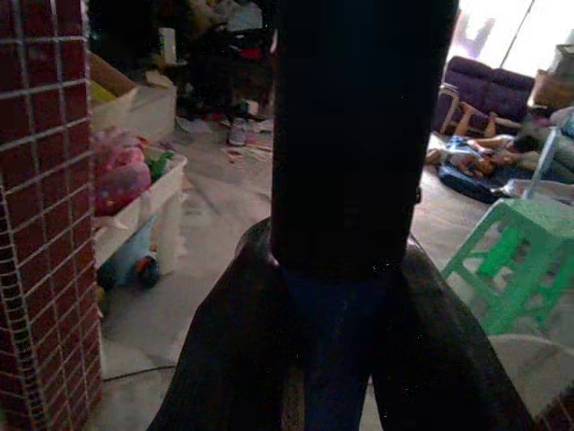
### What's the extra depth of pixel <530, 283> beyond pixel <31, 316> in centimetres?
70.1 centimeters

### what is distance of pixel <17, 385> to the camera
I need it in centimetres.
51.7 centimeters

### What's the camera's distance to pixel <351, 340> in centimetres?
7.1 centimeters

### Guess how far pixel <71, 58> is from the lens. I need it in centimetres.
41.4 centimeters

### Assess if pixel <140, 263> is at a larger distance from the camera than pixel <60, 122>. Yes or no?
yes

